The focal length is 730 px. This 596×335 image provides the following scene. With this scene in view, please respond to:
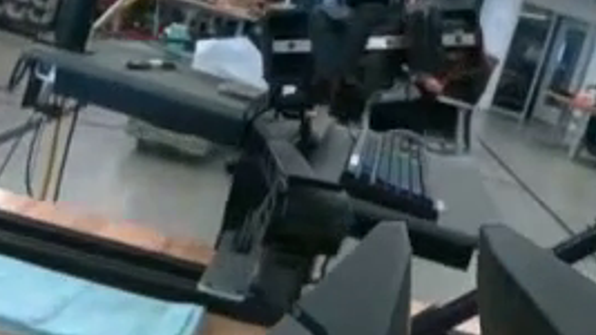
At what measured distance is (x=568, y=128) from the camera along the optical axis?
15.805ft

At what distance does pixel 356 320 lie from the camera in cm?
7.4

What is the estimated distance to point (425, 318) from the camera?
2.513 ft

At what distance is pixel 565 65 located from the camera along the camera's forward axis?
4.87 metres

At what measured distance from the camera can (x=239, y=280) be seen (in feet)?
2.54

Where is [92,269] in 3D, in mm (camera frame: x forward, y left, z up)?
(759, 203, -101)

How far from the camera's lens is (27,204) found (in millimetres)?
889

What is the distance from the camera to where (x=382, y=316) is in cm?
7.6

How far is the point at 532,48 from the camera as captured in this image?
493.4 centimetres

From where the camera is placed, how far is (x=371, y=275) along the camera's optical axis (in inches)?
3.42

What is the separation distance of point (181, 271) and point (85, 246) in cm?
10.4

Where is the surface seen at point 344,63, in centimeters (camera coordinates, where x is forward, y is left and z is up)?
(57.8, -3.9, 8.3)

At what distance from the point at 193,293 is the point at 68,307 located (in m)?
0.13

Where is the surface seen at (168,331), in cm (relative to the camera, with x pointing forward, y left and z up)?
(67.5, 11.4, -14.7)
